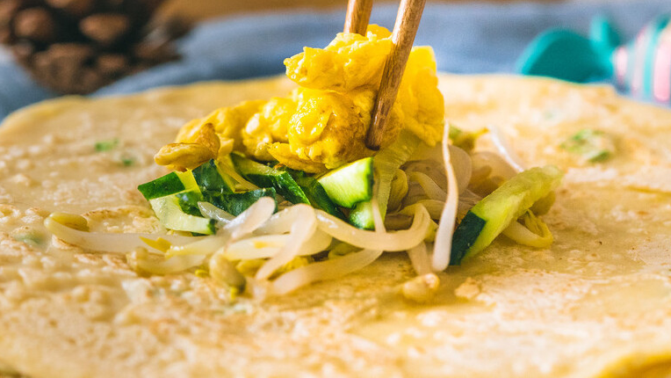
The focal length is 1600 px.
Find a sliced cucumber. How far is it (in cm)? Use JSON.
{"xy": [501, 210], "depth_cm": 32.8}
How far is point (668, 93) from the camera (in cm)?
42.6
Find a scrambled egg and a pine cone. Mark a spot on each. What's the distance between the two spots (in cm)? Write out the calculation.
Scrambled egg: pixel (319, 109), depth ≈ 33.0 cm
Pine cone: pixel (84, 13), depth ≈ 47.3 cm
Difference across the image ≈ 7.7 cm
Depth difference = 47.3 - 33.0 = 14.3 cm
Distance = √(difference across the image² + depth difference²) = √(7.7² + 14.3²) = 16.2 cm
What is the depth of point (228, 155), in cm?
34.0
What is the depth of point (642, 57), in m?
0.43
